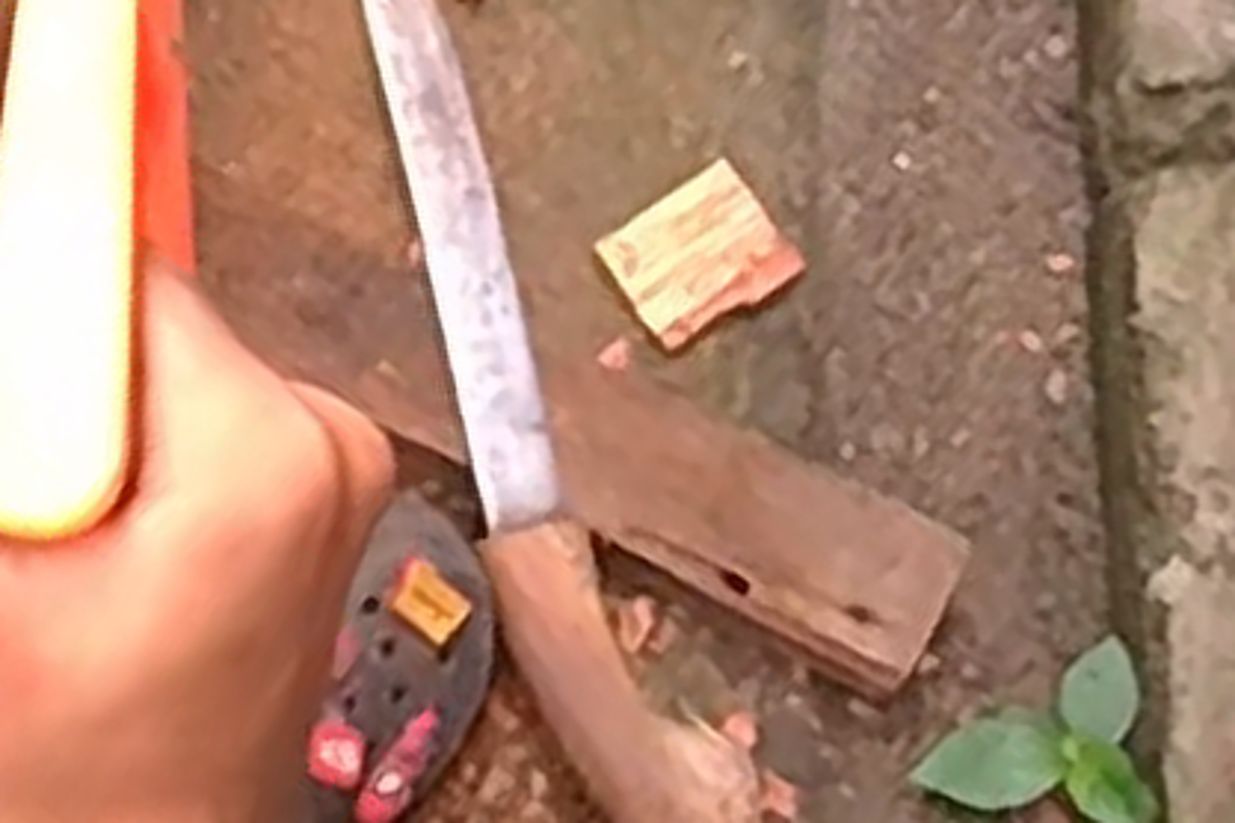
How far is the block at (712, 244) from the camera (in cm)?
84.1
